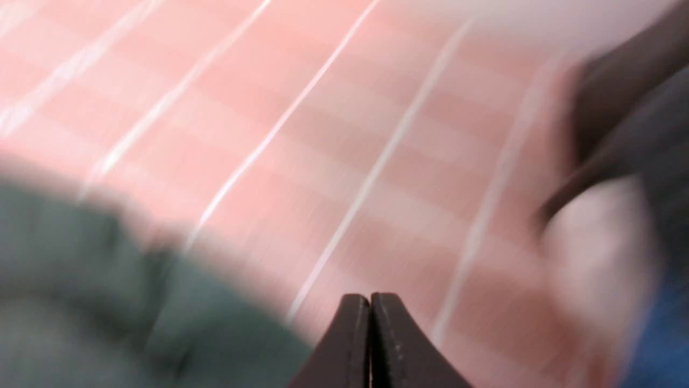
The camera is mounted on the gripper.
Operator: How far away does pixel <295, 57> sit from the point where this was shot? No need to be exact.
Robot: About 22 cm.
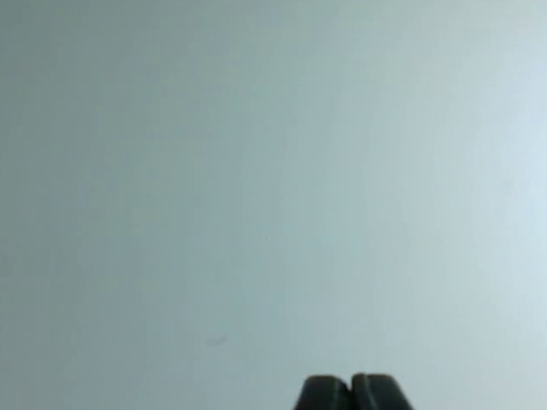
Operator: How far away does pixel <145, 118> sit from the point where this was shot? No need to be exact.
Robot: About 41 cm.
